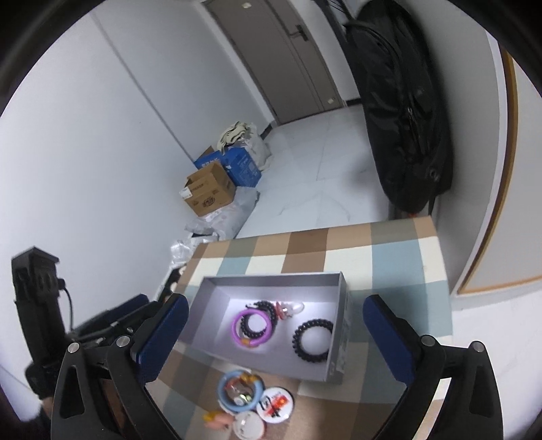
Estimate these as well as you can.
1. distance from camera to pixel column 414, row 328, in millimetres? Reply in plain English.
Pixel column 414, row 328 appears at a camera distance of 156 millimetres.
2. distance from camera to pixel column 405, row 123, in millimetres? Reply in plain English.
Pixel column 405, row 123 appears at a camera distance of 257 millimetres.
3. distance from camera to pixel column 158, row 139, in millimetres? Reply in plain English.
Pixel column 158, row 139 appears at a camera distance of 1043 millimetres.
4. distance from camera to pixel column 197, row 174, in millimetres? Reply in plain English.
Pixel column 197, row 174 appears at a camera distance of 1200 millimetres.
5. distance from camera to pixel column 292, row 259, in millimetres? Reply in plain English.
Pixel column 292, row 259 appears at a camera distance of 300 millimetres.
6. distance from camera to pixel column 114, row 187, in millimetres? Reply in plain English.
Pixel column 114, row 187 appears at a camera distance of 812 millimetres.
